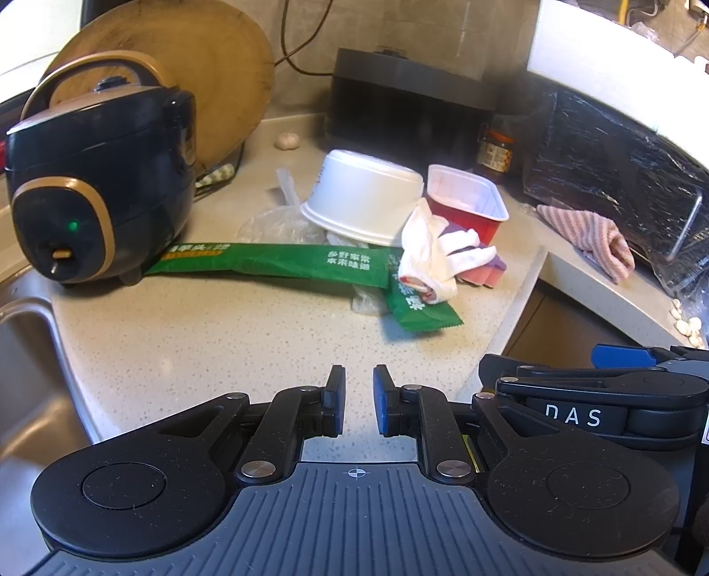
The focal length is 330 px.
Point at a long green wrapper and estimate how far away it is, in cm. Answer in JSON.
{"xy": [348, 265], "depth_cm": 30.6}
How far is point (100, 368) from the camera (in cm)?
21.0
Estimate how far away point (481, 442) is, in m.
0.08
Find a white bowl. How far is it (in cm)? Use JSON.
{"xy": [363, 199], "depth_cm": 33.3}
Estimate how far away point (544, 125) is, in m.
0.52
